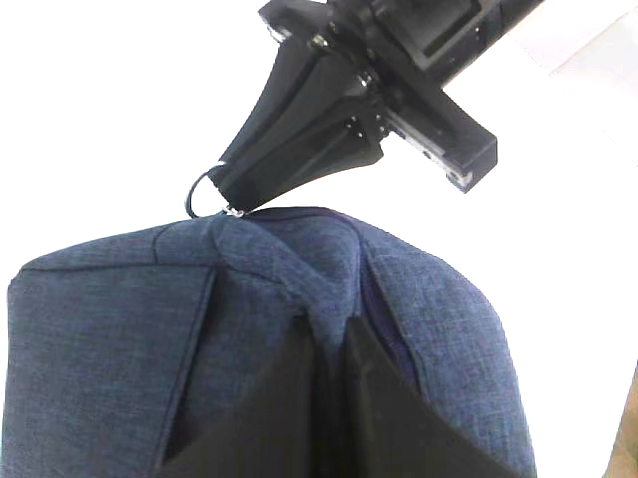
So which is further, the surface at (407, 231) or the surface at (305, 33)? the surface at (407, 231)
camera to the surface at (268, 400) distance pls approximately 0.081 m
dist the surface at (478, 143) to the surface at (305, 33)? approximately 0.094 m
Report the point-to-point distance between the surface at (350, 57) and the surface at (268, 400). approximately 0.159 m
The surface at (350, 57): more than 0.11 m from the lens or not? yes
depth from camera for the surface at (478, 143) approximately 0.181 m
